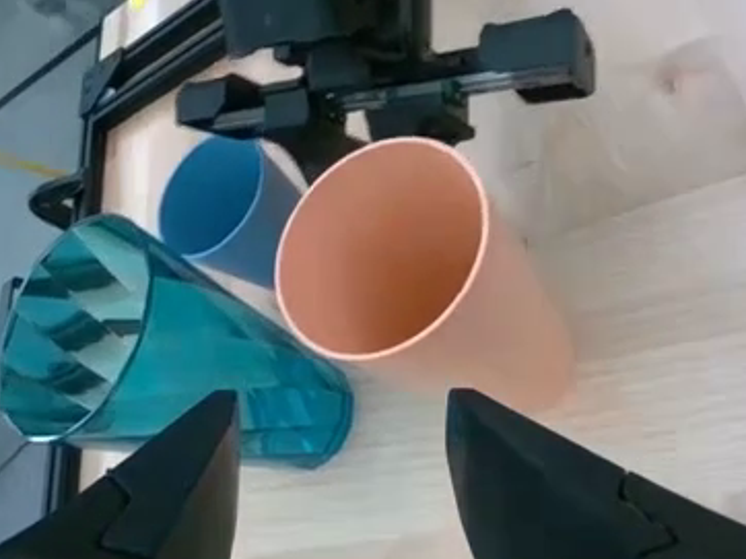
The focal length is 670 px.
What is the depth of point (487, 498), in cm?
8.9
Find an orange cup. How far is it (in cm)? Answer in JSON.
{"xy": [411, 293], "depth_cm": 26.0}
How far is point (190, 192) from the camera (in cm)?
41.0
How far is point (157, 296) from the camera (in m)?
0.232
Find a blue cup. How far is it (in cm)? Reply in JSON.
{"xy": [231, 196], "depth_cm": 41.2}
